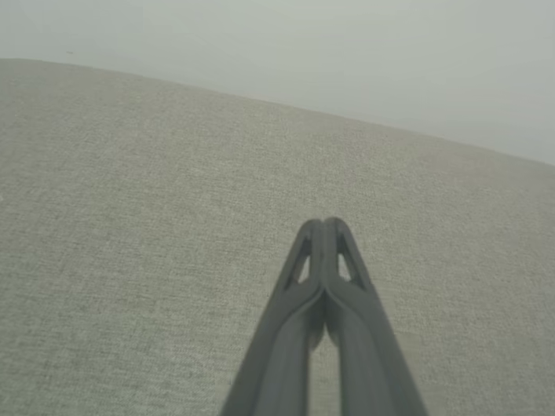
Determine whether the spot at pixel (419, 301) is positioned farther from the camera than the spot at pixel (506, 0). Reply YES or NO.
NO.
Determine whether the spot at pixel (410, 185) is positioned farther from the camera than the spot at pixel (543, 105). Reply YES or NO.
NO.
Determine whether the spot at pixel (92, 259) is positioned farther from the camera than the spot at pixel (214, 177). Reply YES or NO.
NO.
